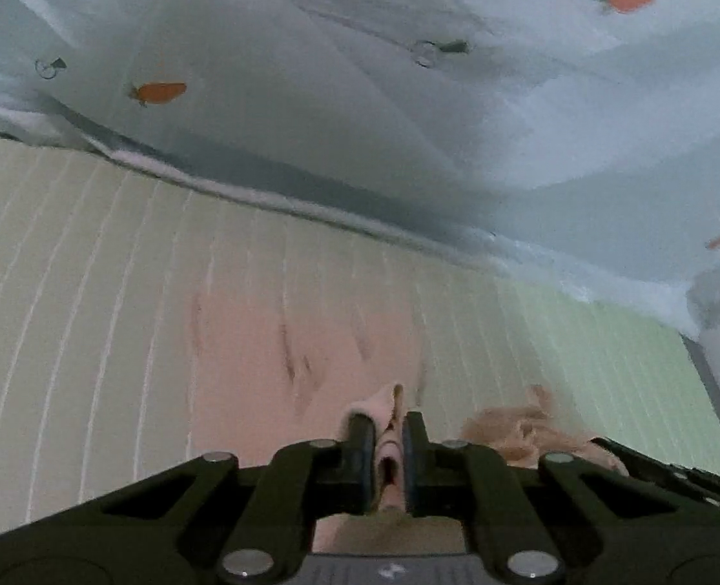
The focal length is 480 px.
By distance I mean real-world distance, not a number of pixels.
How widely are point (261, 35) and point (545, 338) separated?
1.504 feet

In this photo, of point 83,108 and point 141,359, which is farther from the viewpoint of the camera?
point 83,108

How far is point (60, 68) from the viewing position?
37.2cm

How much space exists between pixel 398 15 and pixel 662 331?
0.656 meters

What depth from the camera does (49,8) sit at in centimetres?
31.4

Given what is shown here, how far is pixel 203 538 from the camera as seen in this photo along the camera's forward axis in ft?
0.227

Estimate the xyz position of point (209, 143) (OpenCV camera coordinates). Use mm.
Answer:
(-153, -151, 456)

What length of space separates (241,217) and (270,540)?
45.9 centimetres

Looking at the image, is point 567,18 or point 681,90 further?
point 681,90

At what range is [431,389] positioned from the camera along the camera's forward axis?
439mm

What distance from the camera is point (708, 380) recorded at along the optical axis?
0.666 meters

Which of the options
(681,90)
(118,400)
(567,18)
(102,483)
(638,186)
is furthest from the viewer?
(638,186)

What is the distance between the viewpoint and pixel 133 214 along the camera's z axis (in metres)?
0.438

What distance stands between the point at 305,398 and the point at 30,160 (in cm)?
39.6

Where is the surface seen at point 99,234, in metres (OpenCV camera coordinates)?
(-0.246, -0.056, 0.406)

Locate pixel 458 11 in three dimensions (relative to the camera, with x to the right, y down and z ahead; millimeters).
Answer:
(86, -257, 379)

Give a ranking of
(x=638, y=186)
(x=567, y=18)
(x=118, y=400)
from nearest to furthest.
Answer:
(x=118, y=400) → (x=567, y=18) → (x=638, y=186)

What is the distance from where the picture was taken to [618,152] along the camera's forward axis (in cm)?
49.0

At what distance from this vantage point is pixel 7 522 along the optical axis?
224 millimetres

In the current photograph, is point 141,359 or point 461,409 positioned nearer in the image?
point 141,359

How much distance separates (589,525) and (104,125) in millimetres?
525

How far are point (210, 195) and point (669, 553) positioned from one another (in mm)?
510

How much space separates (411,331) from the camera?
477 millimetres
